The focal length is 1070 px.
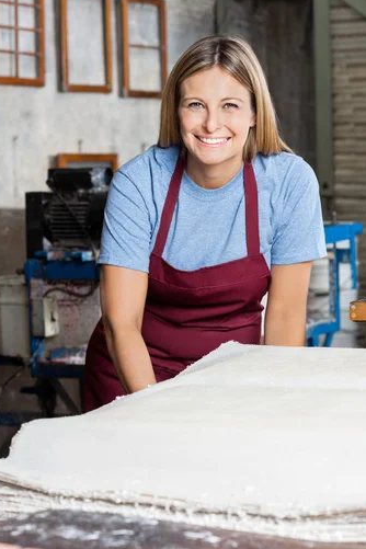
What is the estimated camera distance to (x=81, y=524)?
1024mm

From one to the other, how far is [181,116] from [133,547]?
1.41 m

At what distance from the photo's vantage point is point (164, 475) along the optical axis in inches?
42.7

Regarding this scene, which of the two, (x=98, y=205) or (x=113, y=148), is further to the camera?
(x=113, y=148)

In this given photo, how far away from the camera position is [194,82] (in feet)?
7.22

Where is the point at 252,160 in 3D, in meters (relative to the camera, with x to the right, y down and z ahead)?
(0.16, -0.26, 2.46)

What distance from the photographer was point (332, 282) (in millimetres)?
5967

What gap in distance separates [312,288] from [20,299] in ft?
5.63

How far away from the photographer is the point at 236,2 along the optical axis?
30.8 feet

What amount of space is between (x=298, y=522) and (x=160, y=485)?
15 cm

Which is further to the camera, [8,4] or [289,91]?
[289,91]

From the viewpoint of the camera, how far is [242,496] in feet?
3.40

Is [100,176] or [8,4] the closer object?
[100,176]

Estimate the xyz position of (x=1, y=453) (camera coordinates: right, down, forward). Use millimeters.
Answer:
(-874, 861, 5171)

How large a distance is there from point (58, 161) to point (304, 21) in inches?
108

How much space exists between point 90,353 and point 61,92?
5578mm

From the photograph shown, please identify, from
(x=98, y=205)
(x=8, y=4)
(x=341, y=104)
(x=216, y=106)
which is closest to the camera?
(x=216, y=106)

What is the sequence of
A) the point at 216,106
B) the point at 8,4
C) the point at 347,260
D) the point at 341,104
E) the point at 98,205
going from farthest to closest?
the point at 341,104 → the point at 8,4 → the point at 347,260 → the point at 98,205 → the point at 216,106

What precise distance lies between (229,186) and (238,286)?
0.23 meters

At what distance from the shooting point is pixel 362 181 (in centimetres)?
903

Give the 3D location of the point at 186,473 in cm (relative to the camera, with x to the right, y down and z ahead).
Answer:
(0, 20, 108)

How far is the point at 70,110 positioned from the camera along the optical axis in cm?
815

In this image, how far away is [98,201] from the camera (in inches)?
192
